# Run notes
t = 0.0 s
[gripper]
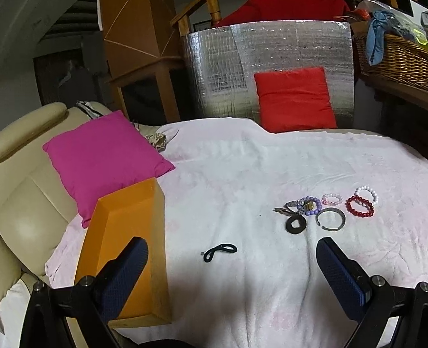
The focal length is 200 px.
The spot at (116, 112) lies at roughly 77cm from the camera.
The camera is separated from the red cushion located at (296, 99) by 86cm.
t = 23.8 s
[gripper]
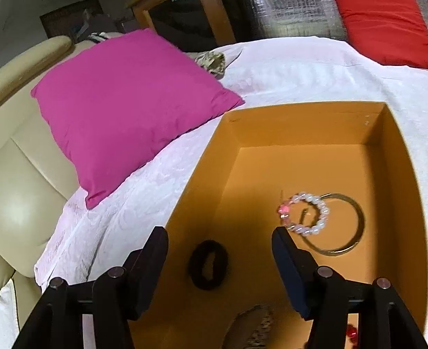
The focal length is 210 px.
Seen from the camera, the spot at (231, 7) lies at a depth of 73cm.
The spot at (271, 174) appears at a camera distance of 24cm.
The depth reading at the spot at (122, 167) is 36cm.
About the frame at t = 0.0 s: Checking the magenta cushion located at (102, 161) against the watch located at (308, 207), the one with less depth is the watch.
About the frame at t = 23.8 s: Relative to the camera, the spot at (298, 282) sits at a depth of 7cm.
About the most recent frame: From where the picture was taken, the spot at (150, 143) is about 37cm away.
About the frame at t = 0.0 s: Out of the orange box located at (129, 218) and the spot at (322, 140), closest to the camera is the orange box located at (129, 218).
